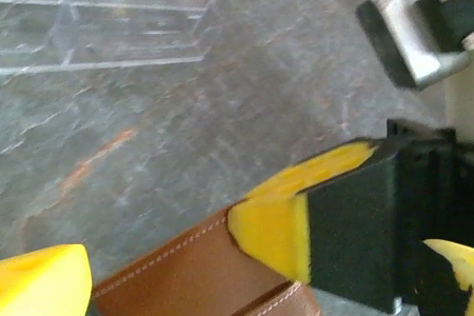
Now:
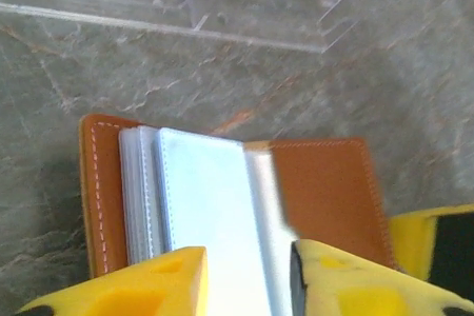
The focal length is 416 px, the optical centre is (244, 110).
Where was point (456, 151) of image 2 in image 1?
[344, 123]
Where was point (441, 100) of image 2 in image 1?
[325, 81]
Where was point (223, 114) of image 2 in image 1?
[106, 135]
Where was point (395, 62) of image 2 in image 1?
[274, 56]
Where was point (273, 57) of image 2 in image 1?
[149, 75]
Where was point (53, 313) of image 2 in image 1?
on the gripper
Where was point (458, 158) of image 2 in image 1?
[347, 129]
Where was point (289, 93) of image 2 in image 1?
[170, 104]
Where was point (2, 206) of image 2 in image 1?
out of view
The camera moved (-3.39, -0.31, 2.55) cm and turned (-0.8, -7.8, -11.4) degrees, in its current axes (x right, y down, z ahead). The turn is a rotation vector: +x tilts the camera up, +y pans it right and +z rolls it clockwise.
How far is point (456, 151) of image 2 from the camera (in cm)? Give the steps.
In image 1: (344, 123)
Lens distortion: small
With the camera's turn undone = (344, 123) rotated by (0.8, 7.8, 11.4) degrees = (402, 144)
Shift in x = 402 − 456 = -54 px
Pixels from centre = 402 − 244 = 158 px
Depth = (focal length × move right − pixels from centre × move ahead) ÷ shift = (416 × (-3.39) − 158 × 2.55) ÷ (-54) = (-1410.24 − 402.9) ÷ (-54) = -1813.14 ÷ (-54) = 33.6 cm
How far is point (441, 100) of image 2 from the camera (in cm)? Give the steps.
In image 1: (325, 81)
Lens distortion: small
With the camera's turn undone = (325, 81) rotated by (0.8, 7.8, 11.4) degrees = (390, 97)
Shift in x = 390 − 441 = -51 px
Pixels from centre = 390 − 244 = 146 px
Depth = (focal length × move right − pixels from centre × move ahead) ÷ shift = (416 × (-3.39) − 146 × 2.55) ÷ (-51) = (-1410.24 − 372.3) ÷ (-51) = -1782.54 ÷ (-51) = 35.0 cm
